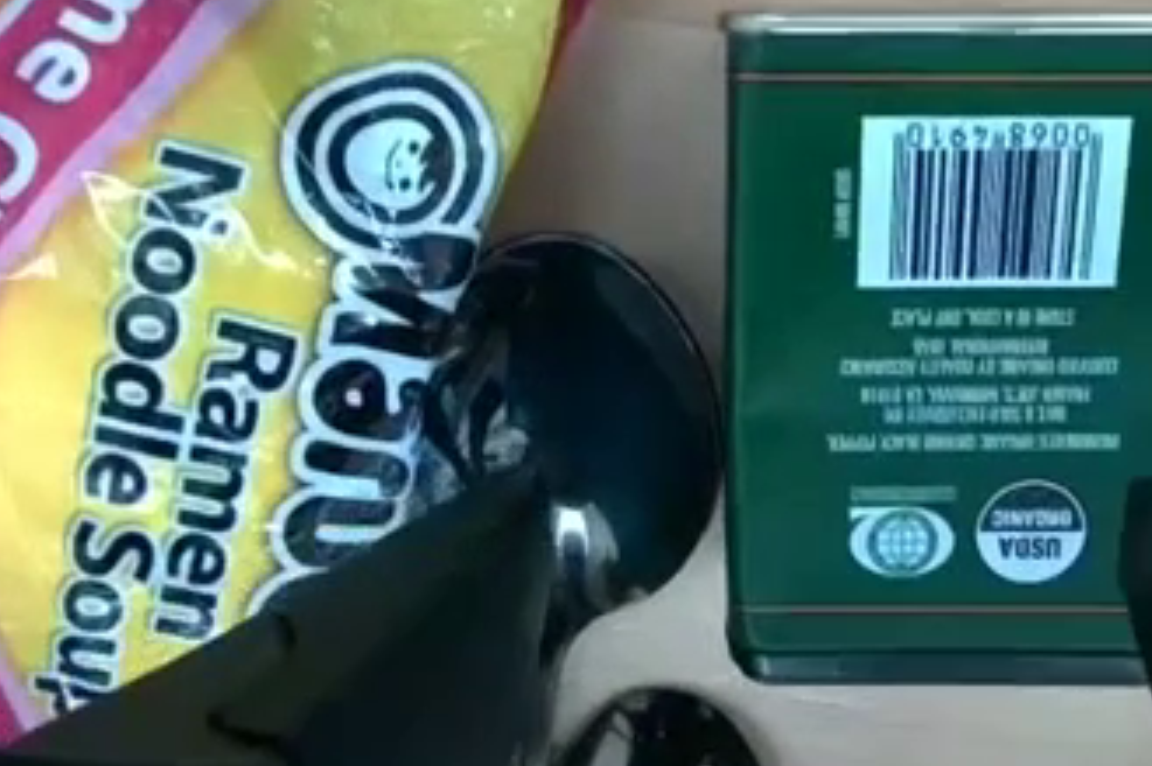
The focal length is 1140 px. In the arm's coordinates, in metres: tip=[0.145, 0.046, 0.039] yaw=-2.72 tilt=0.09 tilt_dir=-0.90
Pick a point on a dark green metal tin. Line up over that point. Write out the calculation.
Dark green metal tin: pixel (992, 348)
Where the gripper would land: (831, 428)
Error right in the picture ≈ 0.018 m
Error up in the picture ≈ 0.011 m
Picture right, in the arm's axes = (cos(yaw), sin(yaw)) = (cos(-2.72), sin(-2.72)) = (-0.912, -0.409)
Picture up, in the arm's axes = (-sin(yaw), cos(yaw)) = (0.409, -0.912)
Move = error right * picture right + error up * picture up = 0.018 * (-0.912, -0.409) + 0.011 * (0.409, -0.912) = (-0.012, -0.017) m
New position = tip + move = (0.145, 0.046) + (-0.012, -0.017) = (0.133, 0.029) m
Length of the move = sqrt((-0.012)^2 + (-0.017)^2) = 0.021 m
Lined up before the move (within 0.02 m)? 0.021 >= 0.02, so no
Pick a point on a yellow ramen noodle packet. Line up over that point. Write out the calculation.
Yellow ramen noodle packet: pixel (40, 183)
Where the gripper would land: (831, 428)
Error right in the picture ≈ -0.083 m
Error up in the picture ≈ 0.031 m
Picture right, in the arm's axes = (cos(yaw), sin(yaw)) = (cos(-2.72), sin(-2.72)) = (-0.912, -0.409)
Picture up, in the arm's axes = (-sin(yaw), cos(yaw)) = (0.409, -0.912)
Move = error right * picture right + error up * picture up = -0.083 * (-0.912, -0.409) + 0.031 * (0.409, -0.912) = (0.088, 0.006) m
New position = tip + move = (0.145, 0.046) + (0.088, 0.006) = (0.233, 0.052) m
Length of the move = sqrt(0.088^2 + 0.006^2) = 0.088 m
Lined up before the move (within 0.02 m)? 0.088 >= 0.02, so no
